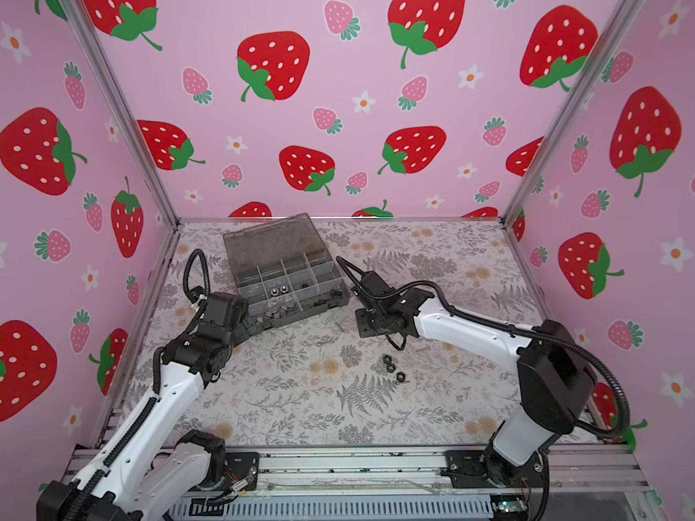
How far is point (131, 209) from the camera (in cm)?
102.9
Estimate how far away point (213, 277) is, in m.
1.084
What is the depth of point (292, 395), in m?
0.860
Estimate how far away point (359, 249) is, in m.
1.156
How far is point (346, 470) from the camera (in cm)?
76.9
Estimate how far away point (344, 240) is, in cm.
117.9
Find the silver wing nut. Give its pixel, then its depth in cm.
(273, 314), 98.2 cm
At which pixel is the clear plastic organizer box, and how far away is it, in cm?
(287, 272), 102.2 cm
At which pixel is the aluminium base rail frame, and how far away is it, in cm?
(287, 484), 74.4 cm
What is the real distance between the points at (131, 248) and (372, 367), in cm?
75.9
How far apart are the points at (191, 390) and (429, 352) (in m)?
0.630
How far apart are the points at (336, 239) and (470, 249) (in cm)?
44.2
